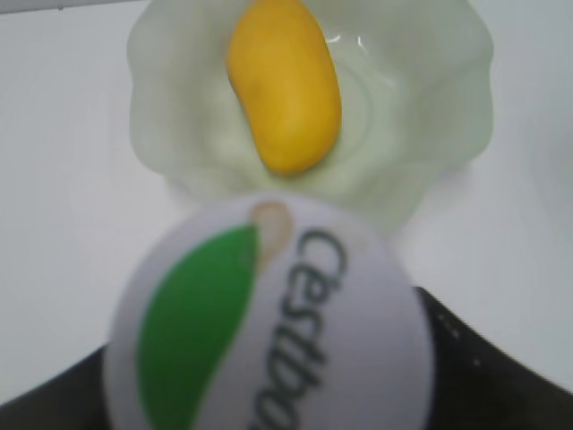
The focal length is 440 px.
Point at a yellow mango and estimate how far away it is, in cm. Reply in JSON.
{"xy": [279, 62], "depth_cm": 24.0}
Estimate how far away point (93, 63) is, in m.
0.304
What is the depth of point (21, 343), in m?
0.241
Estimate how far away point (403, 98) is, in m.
0.282
